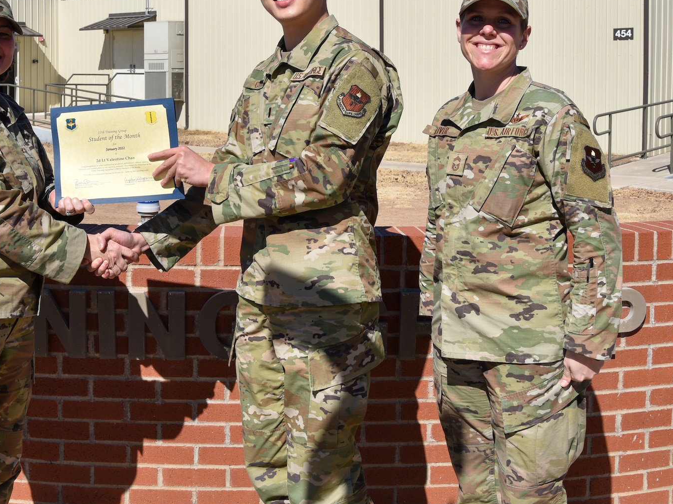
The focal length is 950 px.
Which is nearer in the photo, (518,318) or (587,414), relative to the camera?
(518,318)

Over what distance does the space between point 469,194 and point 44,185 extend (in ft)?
5.01

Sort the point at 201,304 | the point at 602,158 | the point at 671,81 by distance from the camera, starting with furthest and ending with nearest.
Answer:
the point at 671,81 > the point at 201,304 > the point at 602,158

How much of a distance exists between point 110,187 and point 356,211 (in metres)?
0.92

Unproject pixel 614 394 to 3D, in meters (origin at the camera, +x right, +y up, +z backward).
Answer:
(1.14, -0.59, -3.99)

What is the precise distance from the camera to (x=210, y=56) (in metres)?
25.1

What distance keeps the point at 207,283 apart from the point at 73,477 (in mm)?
978

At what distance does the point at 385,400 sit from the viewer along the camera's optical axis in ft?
12.7

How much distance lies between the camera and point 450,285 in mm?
3076

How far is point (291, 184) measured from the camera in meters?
2.98

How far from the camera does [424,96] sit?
71.5 feet

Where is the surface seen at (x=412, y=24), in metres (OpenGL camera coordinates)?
(1.73, 5.18, -21.74)

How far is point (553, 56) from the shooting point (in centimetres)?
1988

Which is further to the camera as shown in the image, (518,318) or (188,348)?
(188,348)

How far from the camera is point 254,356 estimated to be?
3.18m

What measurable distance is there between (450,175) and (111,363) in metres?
1.63

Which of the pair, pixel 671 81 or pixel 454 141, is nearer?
pixel 454 141

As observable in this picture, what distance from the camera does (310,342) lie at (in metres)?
3.05

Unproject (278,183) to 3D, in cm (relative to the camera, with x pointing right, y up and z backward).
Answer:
(-18, 22, -299)

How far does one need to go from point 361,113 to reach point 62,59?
27765 mm

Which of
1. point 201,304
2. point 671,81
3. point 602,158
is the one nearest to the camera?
point 602,158

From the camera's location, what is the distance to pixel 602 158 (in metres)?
2.88

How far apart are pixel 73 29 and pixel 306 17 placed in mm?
27363
